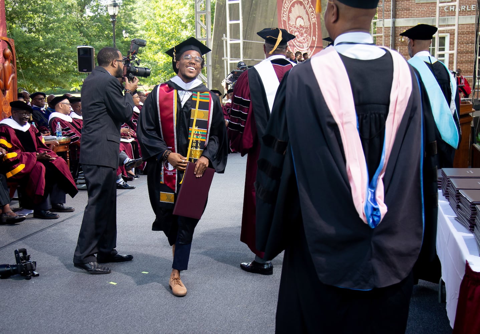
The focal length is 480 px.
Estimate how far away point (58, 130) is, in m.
8.242
